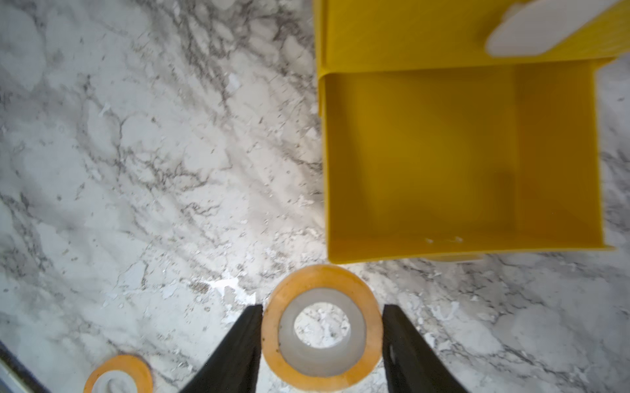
**Question:** From the camera's point of view, which is nearer: the orange tape roll at pixel (320, 276) or the open bottom drawer at pixel (443, 153)?
Options: the open bottom drawer | the orange tape roll
**Answer:** the orange tape roll

**Question:** What's the camera depth reading for pixel (447, 284)?
Options: 37.3 cm | 20.3 cm
**Answer:** 20.3 cm

**Question:** Estimate depth: pixel (186, 248).
Options: 20.2 cm | 43.1 cm | 9.5 cm
**Answer:** 20.2 cm

**Question:** Quick one: depth of pixel (88, 21)?
Options: 39.1 cm | 20.8 cm
**Answer:** 20.8 cm

**Question:** More than 30 cm between the camera and pixel (225, 237)?
Options: No | Yes
**Answer:** No

